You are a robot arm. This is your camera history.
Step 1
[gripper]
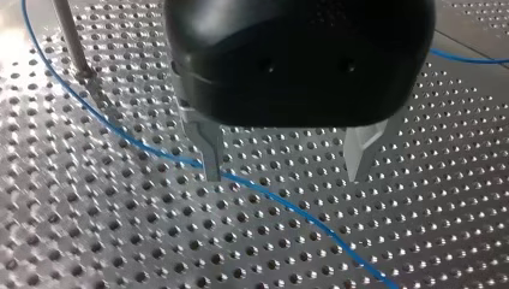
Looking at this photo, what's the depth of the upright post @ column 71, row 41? 31.0 cm
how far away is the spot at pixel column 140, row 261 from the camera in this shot 27.5 cm
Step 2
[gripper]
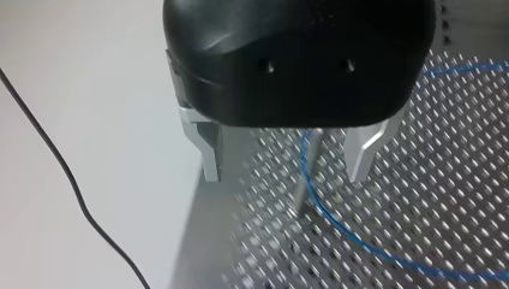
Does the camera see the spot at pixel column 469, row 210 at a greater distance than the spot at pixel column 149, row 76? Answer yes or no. No
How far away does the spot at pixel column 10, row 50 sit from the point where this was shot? 47.6 cm
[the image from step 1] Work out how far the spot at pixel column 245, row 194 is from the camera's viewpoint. 31.6 cm
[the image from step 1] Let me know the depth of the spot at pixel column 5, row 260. 25.9 cm
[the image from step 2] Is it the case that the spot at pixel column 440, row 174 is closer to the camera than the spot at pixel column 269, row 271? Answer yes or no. No
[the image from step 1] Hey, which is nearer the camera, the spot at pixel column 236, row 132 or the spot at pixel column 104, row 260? The spot at pixel column 104, row 260
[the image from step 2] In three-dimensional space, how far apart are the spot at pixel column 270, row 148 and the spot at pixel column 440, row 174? 19.1 cm
